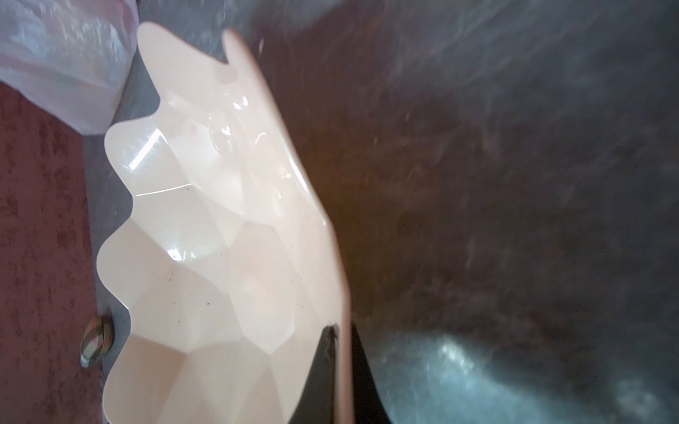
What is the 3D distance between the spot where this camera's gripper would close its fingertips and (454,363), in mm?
54

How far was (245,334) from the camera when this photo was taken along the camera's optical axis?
0.534ft

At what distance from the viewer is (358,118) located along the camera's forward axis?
0.12m

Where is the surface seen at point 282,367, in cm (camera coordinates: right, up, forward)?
(-3.0, -8.6, 13.4)

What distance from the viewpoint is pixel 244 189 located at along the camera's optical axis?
14.7 cm

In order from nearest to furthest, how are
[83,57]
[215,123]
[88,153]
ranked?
[215,123] → [83,57] → [88,153]

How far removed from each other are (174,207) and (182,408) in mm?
128

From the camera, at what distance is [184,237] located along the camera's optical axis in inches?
7.43

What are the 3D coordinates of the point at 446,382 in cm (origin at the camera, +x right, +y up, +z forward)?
(4.9, -7.3, 10.5)

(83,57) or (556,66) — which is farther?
(83,57)

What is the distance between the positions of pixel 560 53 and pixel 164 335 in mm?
271

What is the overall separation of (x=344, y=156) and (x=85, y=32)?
1.228 ft

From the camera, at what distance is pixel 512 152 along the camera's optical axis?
3.42 inches

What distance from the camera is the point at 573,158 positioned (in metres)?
0.08

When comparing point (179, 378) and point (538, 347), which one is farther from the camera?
point (179, 378)

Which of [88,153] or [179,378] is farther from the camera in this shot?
[88,153]

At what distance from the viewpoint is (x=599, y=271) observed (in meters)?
0.08

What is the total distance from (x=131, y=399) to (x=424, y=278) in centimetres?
20.7

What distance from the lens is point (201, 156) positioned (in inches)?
5.97

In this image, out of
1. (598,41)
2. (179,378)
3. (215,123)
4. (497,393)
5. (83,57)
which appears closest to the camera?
(598,41)

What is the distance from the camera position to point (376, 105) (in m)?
0.12

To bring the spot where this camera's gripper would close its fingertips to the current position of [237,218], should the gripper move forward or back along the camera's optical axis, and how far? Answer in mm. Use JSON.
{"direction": "forward", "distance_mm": 70}

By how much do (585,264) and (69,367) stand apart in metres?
0.91

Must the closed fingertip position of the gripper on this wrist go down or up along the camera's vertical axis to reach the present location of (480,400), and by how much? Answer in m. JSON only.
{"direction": "down", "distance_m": 0.024}

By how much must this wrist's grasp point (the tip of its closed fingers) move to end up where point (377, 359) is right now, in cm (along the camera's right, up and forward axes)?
(2.3, -2.5, 3.0)

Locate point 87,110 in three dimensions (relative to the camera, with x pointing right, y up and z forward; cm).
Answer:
(-36.0, 13.0, 34.5)
